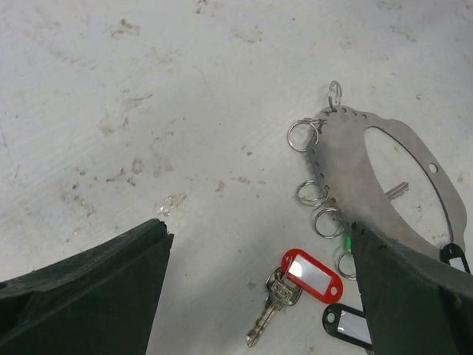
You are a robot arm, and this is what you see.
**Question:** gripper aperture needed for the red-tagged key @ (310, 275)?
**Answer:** About 2.2 cm

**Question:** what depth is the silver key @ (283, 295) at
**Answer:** About 21.7 cm

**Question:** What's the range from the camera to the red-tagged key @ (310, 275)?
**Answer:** About 22.5 cm

